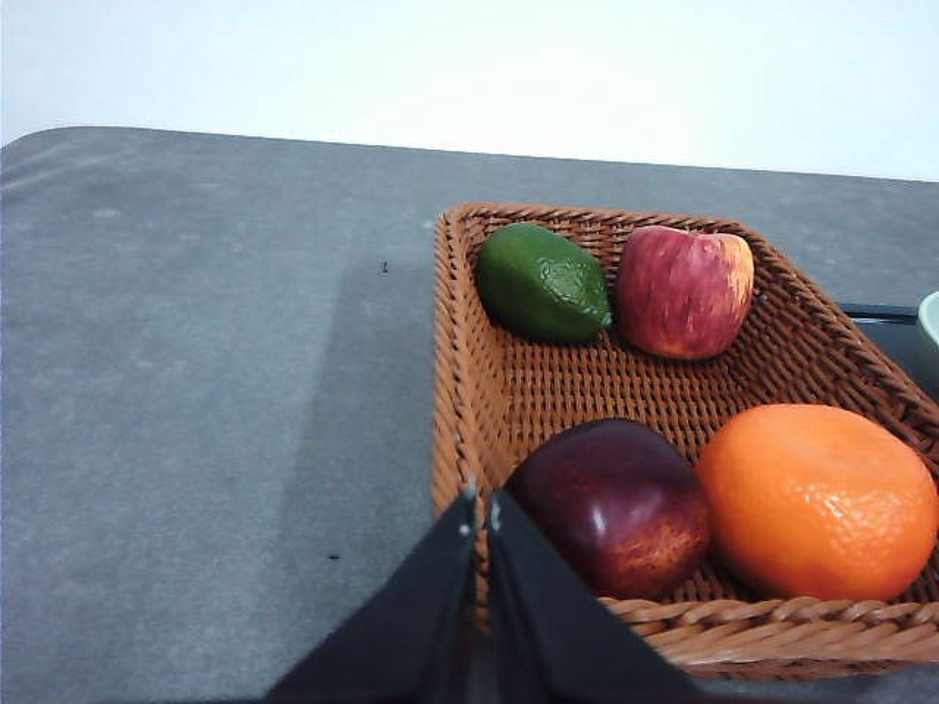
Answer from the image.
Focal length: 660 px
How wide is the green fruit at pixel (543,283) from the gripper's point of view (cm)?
About 6cm.

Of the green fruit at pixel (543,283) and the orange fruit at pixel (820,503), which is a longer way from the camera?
The green fruit.

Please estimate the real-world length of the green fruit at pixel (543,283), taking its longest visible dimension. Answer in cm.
About 8cm.

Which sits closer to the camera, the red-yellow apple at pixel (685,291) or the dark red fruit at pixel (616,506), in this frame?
The dark red fruit.

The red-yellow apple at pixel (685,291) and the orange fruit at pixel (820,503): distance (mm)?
About 146mm.

